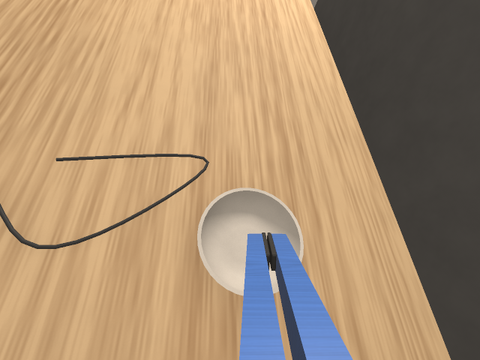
you're the gripper. is the bowl at pixel 233,229 less than 2.3 inches from your fingertips?
No
how much further does the gripper need to advance to be level with the spot at 201,271
3.3 inches
how far till the fingertips are even with the spot at 439,311
8.2 inches
For the next grasp on the spot at 439,311, shift left or shift right?
Right
Tell the distance of the fingers tips to the spot at 188,259.
4.9 inches
does the tool need to go right to center on the spot at 201,271
No
